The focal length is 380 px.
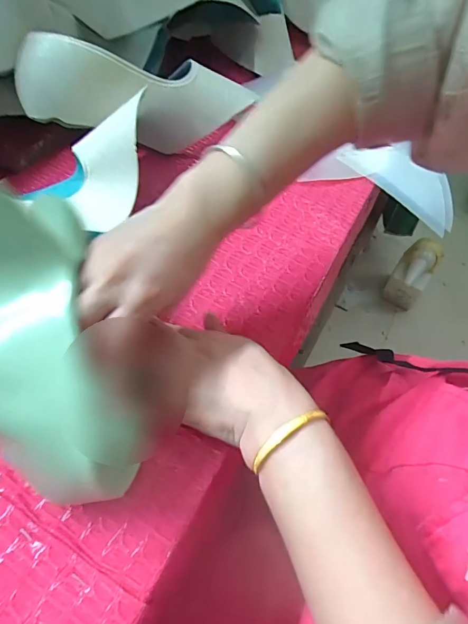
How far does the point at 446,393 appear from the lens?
1.038ft

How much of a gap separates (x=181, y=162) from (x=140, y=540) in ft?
1.224

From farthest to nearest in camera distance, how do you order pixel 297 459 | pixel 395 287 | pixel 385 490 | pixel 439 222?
pixel 395 287, pixel 439 222, pixel 385 490, pixel 297 459

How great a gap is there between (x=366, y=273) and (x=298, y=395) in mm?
1212

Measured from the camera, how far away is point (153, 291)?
0.212m

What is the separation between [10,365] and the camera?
194 mm

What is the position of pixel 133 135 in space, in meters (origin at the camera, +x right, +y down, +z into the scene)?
(-0.093, -0.162, 0.352)

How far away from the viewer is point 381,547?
0.591 ft

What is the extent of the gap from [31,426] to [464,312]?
1418 mm

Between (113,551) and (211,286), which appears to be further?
(211,286)

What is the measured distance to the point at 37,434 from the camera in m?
0.194

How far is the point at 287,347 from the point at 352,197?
19.9cm

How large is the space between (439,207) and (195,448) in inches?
13.56

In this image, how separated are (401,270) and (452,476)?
39.57 inches

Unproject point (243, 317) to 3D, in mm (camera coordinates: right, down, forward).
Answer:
(8, 5, 319)

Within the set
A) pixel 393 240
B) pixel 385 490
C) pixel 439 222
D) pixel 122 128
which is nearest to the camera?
pixel 385 490

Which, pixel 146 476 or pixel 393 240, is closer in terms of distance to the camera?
pixel 146 476

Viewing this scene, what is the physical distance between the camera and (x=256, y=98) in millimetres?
437

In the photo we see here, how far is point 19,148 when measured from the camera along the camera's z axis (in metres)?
0.412

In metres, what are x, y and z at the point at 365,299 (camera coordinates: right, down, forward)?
(0.445, -0.044, 1.300)

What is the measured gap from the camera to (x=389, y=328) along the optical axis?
1268 mm

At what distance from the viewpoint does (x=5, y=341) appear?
19.6 cm

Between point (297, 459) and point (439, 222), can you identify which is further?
point (439, 222)
